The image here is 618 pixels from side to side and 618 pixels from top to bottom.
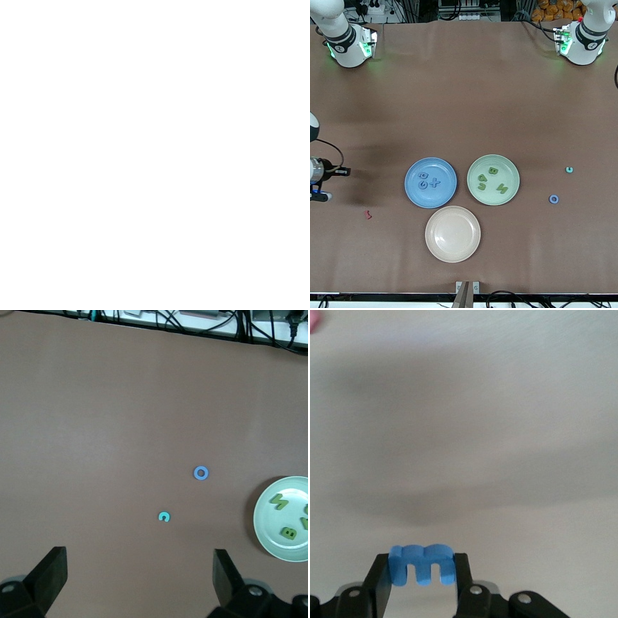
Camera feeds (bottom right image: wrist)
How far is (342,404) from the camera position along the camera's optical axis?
0.191 m

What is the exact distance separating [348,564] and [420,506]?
0.097m

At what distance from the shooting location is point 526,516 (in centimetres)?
23.3

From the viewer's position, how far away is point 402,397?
0.625 ft

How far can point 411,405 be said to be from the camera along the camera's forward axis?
0.634ft

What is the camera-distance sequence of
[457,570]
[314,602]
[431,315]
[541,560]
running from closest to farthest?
[314,602] < [457,570] < [431,315] < [541,560]

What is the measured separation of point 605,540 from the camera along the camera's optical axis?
0.245 meters

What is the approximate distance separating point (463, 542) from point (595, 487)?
0.381ft

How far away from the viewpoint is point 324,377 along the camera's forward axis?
18.3 centimetres

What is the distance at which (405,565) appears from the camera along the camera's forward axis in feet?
0.476

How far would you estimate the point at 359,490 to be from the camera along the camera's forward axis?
0.218 meters

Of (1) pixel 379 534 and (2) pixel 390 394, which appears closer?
(2) pixel 390 394

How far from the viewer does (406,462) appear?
0.689ft

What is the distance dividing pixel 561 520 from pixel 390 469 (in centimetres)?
14.7

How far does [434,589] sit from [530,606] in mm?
179

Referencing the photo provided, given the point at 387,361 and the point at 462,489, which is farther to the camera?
the point at 462,489

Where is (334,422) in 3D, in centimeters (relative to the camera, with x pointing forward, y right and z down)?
(19.6, -9.6, -3.1)

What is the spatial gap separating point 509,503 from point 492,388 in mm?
93

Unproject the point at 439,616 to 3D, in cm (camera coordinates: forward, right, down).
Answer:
(27.6, -2.5, 15.5)

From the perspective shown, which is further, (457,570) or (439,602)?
(439,602)

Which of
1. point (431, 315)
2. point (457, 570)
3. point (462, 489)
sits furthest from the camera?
point (462, 489)

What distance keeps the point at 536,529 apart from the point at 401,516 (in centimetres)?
11.4

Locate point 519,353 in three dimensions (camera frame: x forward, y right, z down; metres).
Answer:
(0.184, 0.036, -0.072)
